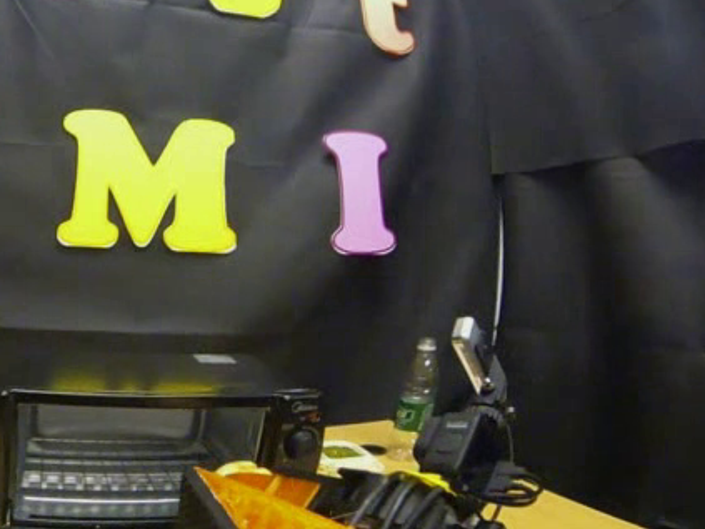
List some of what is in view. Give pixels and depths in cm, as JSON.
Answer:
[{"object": "electric oven", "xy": [150, 461], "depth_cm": 56.0}]

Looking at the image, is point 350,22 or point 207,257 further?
point 350,22

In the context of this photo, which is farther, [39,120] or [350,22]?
[350,22]

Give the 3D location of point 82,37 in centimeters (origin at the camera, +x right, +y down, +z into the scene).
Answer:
(-46.1, -49.6, 82.6)

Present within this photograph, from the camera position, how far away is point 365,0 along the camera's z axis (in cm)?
121.1

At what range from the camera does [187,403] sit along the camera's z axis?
436mm

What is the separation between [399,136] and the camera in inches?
45.97

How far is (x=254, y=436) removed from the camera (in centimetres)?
53.2

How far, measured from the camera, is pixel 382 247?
44.22 inches

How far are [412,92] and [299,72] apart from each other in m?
0.280

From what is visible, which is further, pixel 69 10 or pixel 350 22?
pixel 350 22

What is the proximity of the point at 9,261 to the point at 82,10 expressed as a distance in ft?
1.895

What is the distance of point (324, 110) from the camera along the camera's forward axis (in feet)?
3.612

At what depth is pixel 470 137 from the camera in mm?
1250

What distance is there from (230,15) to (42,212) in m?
0.638

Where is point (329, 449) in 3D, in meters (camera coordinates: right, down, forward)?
(-0.012, 0.297, 0.745)

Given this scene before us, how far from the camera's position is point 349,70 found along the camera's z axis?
1.148 meters

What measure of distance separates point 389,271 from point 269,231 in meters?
0.291
